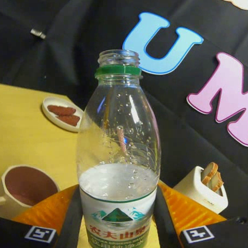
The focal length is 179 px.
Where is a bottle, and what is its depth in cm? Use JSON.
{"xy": [119, 156], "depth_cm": 10.1}
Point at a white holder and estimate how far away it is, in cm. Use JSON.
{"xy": [203, 186], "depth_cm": 32.3}
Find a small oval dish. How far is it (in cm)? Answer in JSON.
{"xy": [62, 113], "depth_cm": 64.6}
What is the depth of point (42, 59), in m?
0.909
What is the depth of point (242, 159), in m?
0.544
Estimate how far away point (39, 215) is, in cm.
8.7
